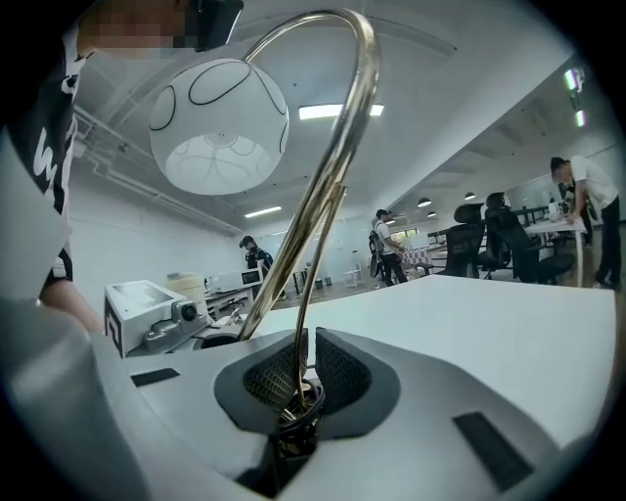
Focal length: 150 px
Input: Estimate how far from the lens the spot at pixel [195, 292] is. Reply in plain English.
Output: About 0.27 m from the camera.
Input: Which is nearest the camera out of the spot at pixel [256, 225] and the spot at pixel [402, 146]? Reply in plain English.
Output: The spot at pixel [402, 146] is closer to the camera.
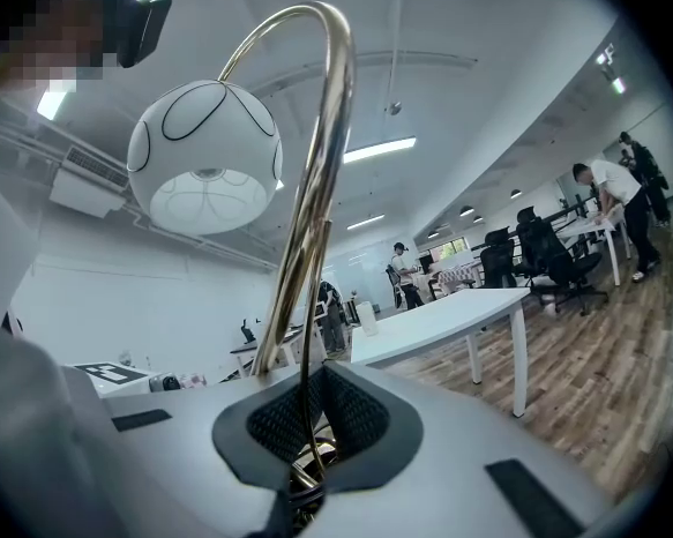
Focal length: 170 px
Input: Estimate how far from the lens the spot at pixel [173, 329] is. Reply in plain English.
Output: About 2.06 m from the camera.
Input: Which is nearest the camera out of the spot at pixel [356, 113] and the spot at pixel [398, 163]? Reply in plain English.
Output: The spot at pixel [356, 113] is closer to the camera.
